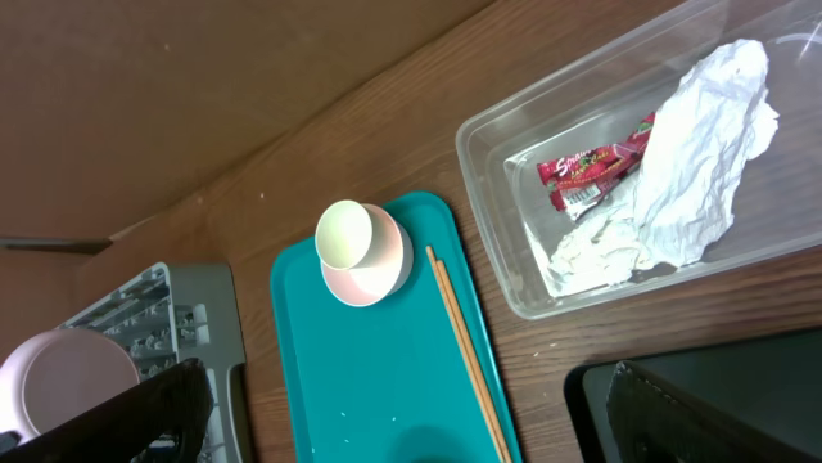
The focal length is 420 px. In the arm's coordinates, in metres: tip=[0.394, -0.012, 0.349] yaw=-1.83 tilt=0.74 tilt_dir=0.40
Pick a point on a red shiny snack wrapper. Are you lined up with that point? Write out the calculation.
Red shiny snack wrapper: at (581, 175)
Where the gripper would land, going straight down: (590, 309)
Gap right in the image ~ 0.004 m
Gap up in the image ~ 0.122 m
Image right, in the arm's axes = (cos(yaw), sin(yaw)) = (cos(-1.83), sin(-1.83)) = (-0.256, -0.967)
Image up, in the arm's axes = (-sin(yaw), cos(yaw)) = (0.967, -0.256)
Move = gap right * image right + gap up * image up = 0.004 * (-0.256, -0.967) + 0.122 * (0.967, -0.256) = (0.117, -0.035) m
Goal = tip + move = (0.394, -0.012) + (0.117, -0.035) = (0.511, -0.047) m
Distance to move = sqrt(0.117**2 + (-0.035)**2) = 0.122 m
Lined up (within 0.02 m)? 0.122 >= 0.02, so no
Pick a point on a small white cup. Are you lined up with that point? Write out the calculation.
Small white cup: at (349, 236)
Where the gripper would land, going straight down: (590, 309)
Gap right in the image ~ -0.230 m
Gap up in the image ~ 0.076 m
Image right, in the arm's axes = (cos(yaw), sin(yaw)) = (cos(-1.83), sin(-1.83)) = (-0.256, -0.967)
Image up, in the arm's axes = (-sin(yaw), cos(yaw)) = (0.967, -0.256)
Move = gap right * image right + gap up * image up = -0.230 * (-0.256, -0.967) + 0.076 * (0.967, -0.256) = (0.132, 0.203) m
Goal = tip + move = (0.394, -0.012) + (0.132, 0.203) = (0.526, 0.191) m
Distance to move = sqrt(0.132**2 + 0.203**2) = 0.242 m
Lined up (within 0.02 m)? 0.242 >= 0.02, so no
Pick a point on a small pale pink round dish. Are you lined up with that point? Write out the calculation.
Small pale pink round dish: at (361, 284)
Where the gripper would land, going straight down: (590, 309)
Gap right in the image ~ -0.241 m
Gap up in the image ~ 0.023 m
Image right, in the arm's axes = (cos(yaw), sin(yaw)) = (cos(-1.83), sin(-1.83)) = (-0.256, -0.967)
Image up, in the arm's axes = (-sin(yaw), cos(yaw)) = (0.967, -0.256)
Move = gap right * image right + gap up * image up = -0.241 * (-0.256, -0.967) + 0.023 * (0.967, -0.256) = (0.084, 0.227) m
Goal = tip + move = (0.394, -0.012) + (0.084, 0.227) = (0.478, 0.215) m
Distance to move = sqrt(0.084**2 + 0.227**2) = 0.242 m
Lined up (within 0.02 m)? 0.242 >= 0.02, so no
